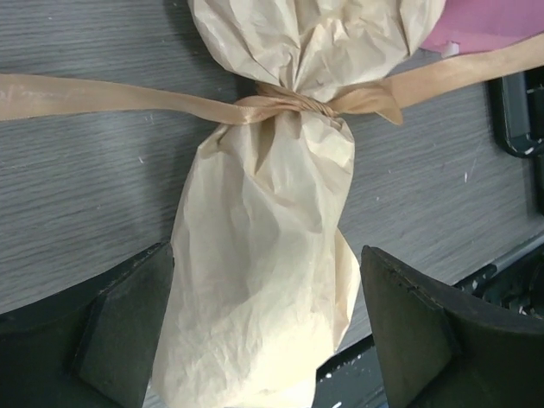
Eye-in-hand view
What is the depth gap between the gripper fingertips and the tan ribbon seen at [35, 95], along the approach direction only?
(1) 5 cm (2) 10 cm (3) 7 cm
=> 3
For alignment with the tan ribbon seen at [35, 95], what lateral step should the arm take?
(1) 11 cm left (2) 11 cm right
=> 1
